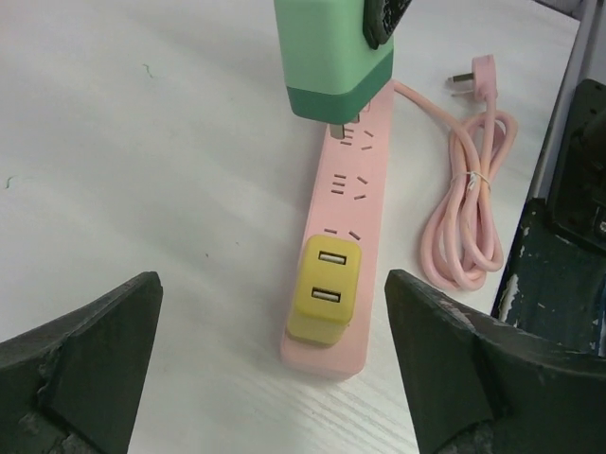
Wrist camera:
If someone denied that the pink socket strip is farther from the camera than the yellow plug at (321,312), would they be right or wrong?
Wrong
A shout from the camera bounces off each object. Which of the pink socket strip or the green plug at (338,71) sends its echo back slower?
The pink socket strip
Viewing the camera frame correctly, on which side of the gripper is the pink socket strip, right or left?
Right
